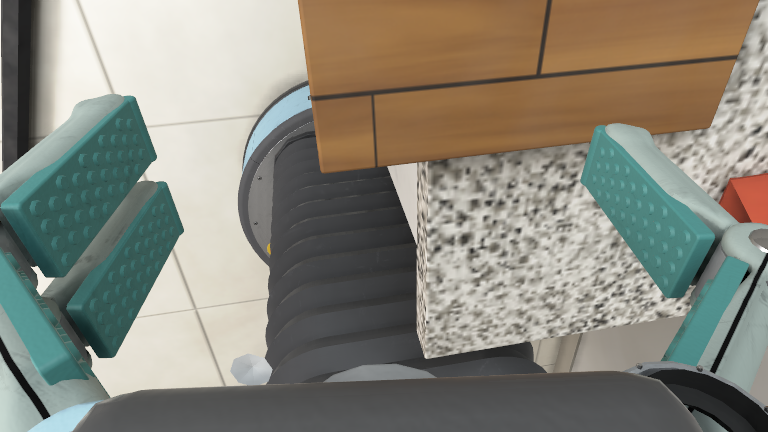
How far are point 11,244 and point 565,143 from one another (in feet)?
0.78

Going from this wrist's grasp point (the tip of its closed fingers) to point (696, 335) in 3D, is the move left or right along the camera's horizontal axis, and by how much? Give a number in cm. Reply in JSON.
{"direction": "right", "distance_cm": 5.0}

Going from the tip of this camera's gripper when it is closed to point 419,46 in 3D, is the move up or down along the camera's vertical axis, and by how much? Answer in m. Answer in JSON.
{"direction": "up", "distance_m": 0.060}

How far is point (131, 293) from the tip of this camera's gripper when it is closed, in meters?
0.07

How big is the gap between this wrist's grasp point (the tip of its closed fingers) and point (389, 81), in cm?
9.4

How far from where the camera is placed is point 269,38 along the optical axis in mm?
1031

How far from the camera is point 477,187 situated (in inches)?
10.79

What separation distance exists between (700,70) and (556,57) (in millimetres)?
83

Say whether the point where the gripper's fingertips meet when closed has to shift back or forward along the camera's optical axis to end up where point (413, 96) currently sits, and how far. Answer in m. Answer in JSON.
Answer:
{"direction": "forward", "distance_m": 0.088}

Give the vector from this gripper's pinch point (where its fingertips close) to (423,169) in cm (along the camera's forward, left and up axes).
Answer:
(14.2, -2.6, 1.2)

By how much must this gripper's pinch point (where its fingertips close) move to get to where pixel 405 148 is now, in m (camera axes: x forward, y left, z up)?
(0.103, -0.013, 0.018)

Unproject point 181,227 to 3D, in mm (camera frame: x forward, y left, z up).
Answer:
(141, 62, -4)

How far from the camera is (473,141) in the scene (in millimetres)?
239

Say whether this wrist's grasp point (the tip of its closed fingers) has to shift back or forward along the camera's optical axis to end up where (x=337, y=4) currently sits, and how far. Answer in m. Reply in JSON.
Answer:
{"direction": "forward", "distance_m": 0.060}

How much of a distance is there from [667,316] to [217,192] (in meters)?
1.09

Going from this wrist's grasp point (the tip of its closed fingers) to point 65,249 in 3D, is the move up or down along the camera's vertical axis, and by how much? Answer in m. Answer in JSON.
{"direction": "down", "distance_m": 0.022}

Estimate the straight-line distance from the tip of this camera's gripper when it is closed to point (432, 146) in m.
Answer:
0.11

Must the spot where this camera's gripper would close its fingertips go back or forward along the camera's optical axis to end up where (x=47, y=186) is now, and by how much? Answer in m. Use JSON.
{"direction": "back", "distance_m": 0.045}

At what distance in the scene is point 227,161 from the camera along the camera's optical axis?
3.861ft

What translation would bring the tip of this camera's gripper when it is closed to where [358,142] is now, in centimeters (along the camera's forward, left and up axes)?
(9.6, 1.0, 2.1)
